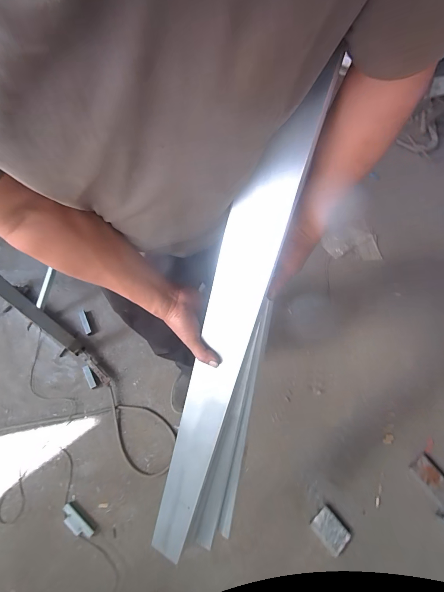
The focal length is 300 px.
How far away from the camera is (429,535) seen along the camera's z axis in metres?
1.089

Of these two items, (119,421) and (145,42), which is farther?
(119,421)

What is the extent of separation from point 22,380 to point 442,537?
176.7cm

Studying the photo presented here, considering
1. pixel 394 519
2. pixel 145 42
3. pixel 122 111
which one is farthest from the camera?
pixel 394 519

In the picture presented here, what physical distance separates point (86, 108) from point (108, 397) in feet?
4.083

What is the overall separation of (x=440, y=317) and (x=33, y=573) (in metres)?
2.143

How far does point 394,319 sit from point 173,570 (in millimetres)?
1447

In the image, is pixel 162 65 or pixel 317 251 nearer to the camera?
pixel 162 65

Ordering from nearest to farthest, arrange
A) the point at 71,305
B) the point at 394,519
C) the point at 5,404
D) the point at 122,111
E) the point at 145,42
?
the point at 145,42, the point at 122,111, the point at 394,519, the point at 5,404, the point at 71,305

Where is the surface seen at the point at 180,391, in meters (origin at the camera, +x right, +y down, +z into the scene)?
(-0.173, 0.395, 1.224)

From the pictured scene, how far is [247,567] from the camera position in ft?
3.387

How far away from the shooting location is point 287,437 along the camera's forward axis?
121.9 cm

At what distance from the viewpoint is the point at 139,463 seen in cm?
113.8

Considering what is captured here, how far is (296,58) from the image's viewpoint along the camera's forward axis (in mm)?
219

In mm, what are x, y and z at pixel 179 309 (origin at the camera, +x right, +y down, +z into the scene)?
(-69, 22, 477)

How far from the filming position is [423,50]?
0.745 ft

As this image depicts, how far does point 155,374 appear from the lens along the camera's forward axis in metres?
1.270

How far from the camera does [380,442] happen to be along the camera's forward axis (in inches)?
48.36

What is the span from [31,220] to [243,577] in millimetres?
1286

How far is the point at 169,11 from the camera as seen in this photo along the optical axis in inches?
6.20

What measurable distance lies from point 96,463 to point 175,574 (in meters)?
0.468

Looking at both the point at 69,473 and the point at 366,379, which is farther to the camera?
the point at 366,379

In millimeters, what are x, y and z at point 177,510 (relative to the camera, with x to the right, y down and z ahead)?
(-98, 475, 654)
